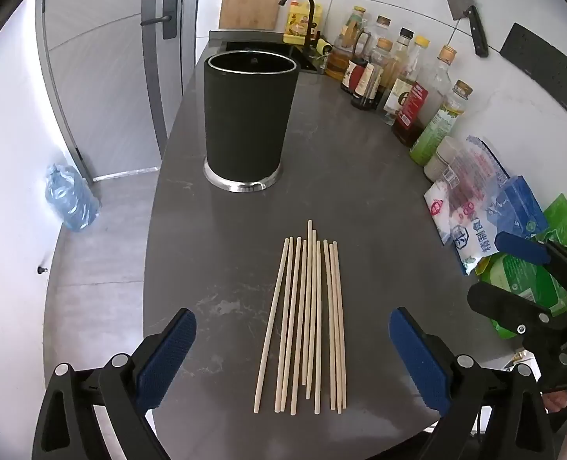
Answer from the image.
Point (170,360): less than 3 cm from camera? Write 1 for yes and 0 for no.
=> 0
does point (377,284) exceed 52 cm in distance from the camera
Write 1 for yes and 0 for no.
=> 0
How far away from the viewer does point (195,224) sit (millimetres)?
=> 285
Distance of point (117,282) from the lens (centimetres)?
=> 105.1
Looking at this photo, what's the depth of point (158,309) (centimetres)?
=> 22.1
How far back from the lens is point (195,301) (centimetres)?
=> 23.3
